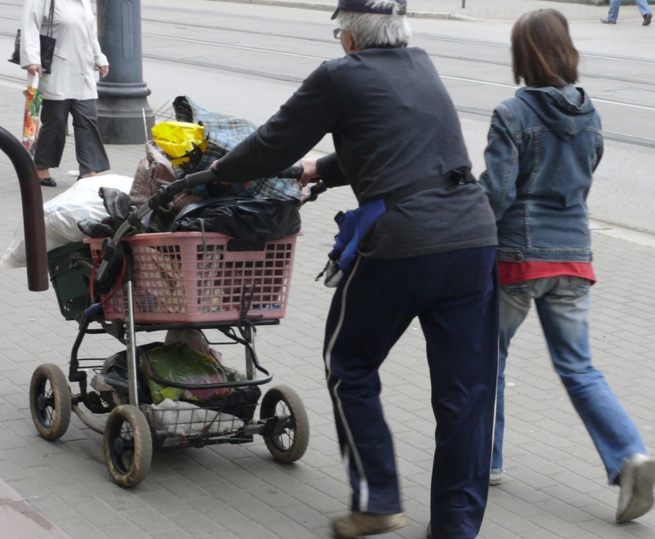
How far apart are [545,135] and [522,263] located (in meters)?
0.44

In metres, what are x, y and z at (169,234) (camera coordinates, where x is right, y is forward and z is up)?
(-0.54, 8.33, 0.12)

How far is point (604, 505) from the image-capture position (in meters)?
8.69

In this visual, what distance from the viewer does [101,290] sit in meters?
8.89

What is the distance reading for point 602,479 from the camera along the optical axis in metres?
9.12

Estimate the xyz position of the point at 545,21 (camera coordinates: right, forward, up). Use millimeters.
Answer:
(733, 8175, 833)

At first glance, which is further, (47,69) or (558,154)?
(47,69)

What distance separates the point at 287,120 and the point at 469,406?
106 centimetres

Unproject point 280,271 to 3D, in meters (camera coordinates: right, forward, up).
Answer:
(-0.17, 8.84, -0.01)

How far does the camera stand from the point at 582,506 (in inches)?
341

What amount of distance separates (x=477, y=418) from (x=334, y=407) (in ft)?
1.51

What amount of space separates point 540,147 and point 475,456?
114cm

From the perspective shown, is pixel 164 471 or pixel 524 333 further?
pixel 524 333

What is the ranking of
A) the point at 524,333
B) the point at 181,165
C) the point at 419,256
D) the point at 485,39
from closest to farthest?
the point at 419,256 → the point at 181,165 → the point at 524,333 → the point at 485,39

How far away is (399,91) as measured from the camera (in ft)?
24.2

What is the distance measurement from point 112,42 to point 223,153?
44.4 ft

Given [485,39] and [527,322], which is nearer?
[527,322]

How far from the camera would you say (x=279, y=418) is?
9.18 metres

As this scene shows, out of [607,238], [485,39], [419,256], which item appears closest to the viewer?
[419,256]

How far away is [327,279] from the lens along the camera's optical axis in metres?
7.92

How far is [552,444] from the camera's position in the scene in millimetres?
9751

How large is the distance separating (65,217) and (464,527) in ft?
7.31

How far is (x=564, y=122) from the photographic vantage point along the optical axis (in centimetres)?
821
